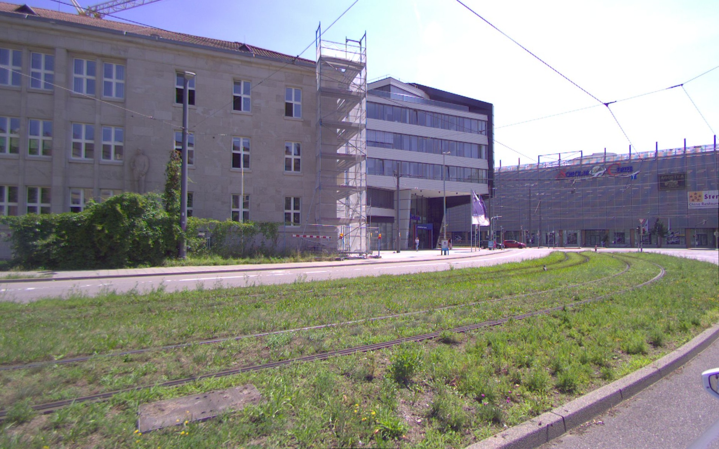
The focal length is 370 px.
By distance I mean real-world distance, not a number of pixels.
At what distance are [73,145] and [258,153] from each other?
35.0 ft

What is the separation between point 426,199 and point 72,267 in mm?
53105

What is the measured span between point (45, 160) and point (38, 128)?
1.71 m

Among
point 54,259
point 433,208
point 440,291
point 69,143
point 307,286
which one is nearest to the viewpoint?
point 440,291

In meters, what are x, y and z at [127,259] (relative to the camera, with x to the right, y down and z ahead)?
(-10.28, 1.36, 16.18)

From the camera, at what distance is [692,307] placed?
7.43 metres

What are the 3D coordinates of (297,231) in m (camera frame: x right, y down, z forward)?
(-4.26, 0.24, 24.13)

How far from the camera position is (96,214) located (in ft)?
51.0

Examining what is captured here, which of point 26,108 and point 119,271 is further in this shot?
point 26,108

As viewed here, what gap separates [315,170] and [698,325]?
20.5m

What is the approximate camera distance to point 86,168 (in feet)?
67.2

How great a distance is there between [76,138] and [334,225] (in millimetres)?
15156

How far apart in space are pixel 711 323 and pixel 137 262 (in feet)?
60.8

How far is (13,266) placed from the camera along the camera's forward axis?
14521mm

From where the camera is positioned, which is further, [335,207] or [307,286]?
[335,207]

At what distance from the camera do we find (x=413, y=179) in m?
52.1

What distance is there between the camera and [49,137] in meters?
19.9

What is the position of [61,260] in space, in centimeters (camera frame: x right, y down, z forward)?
(-1234, 132, 1515)

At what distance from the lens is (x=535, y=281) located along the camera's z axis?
1162cm

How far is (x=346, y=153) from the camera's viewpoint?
23.9 m

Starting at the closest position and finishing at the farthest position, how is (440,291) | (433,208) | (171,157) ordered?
(440,291) → (171,157) → (433,208)

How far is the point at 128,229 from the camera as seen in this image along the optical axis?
52.3 feet

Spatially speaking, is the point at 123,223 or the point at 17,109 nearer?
the point at 123,223
